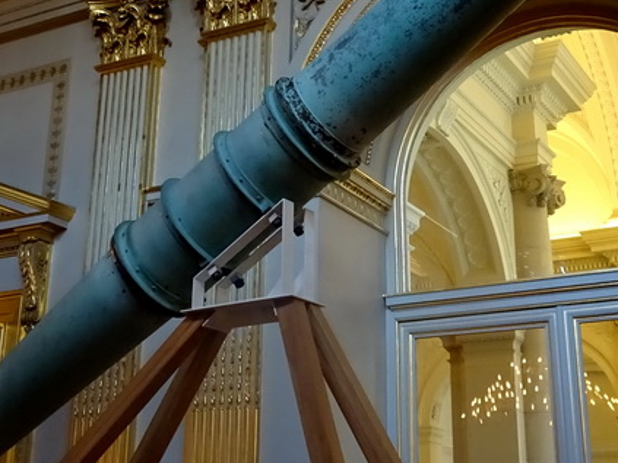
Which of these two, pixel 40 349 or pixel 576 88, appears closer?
pixel 40 349

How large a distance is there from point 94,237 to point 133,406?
3604 mm

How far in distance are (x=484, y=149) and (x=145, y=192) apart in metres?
3.50

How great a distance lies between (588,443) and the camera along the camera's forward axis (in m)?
5.24

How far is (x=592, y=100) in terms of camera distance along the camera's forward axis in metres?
10.5

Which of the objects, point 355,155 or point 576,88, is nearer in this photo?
point 355,155

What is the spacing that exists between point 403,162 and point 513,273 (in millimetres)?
2598

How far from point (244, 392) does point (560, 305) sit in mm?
1633

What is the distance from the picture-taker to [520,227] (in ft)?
29.4

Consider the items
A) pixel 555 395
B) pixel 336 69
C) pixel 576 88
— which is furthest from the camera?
pixel 576 88

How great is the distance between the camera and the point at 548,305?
5464 mm

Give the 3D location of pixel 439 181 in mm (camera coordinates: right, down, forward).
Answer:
(1023, -396, 8484)

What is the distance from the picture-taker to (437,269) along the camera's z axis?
793 centimetres

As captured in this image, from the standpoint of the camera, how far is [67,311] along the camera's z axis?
9.52 ft

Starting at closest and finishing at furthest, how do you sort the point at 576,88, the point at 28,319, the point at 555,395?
the point at 555,395
the point at 28,319
the point at 576,88

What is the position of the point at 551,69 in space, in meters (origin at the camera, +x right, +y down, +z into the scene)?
(2.05, -1.37, 9.03)

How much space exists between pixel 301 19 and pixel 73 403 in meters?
2.47

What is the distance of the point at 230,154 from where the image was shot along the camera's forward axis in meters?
2.62

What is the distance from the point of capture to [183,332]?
2.74 m

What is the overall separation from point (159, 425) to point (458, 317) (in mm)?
3094

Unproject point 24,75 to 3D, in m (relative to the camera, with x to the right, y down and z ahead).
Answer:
(-1.90, -1.05, 7.16)

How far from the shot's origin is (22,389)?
9.90ft

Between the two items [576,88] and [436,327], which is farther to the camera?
[576,88]
